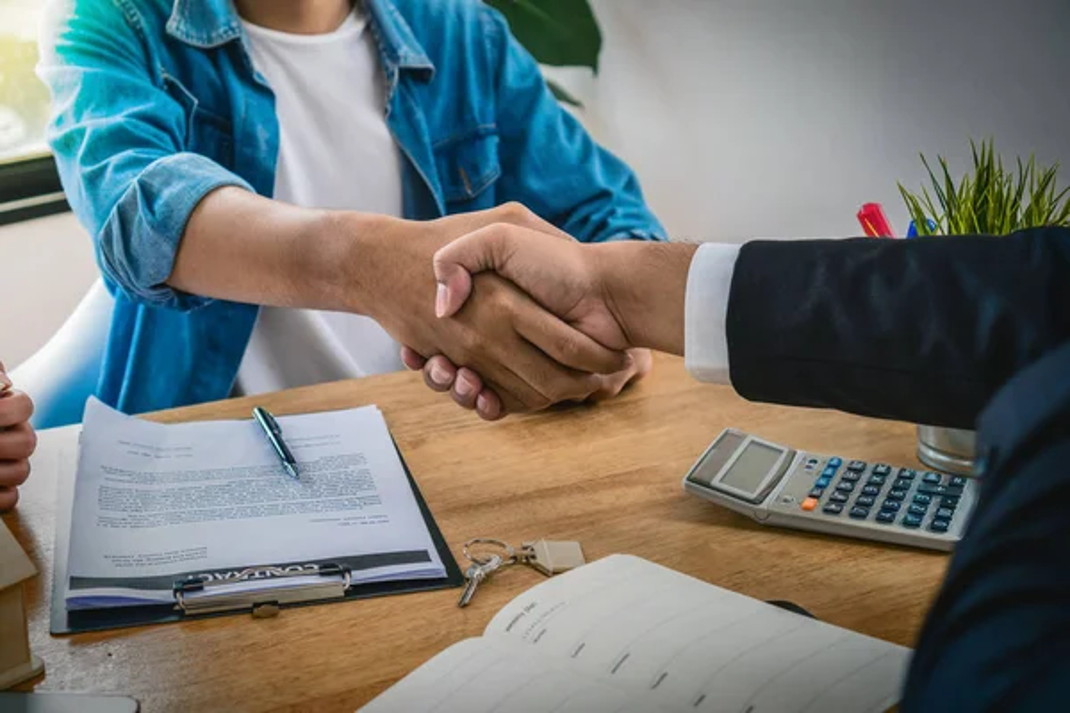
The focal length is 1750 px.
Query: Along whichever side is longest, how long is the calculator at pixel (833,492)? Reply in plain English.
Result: It measures roughly 16.9 centimetres.
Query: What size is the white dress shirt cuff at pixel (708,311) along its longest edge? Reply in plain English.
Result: I'd guess 8.9 centimetres.
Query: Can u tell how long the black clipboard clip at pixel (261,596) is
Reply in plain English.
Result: around 9.7 centimetres
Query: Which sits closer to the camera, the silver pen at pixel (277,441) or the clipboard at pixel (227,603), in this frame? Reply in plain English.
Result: The clipboard, I think.
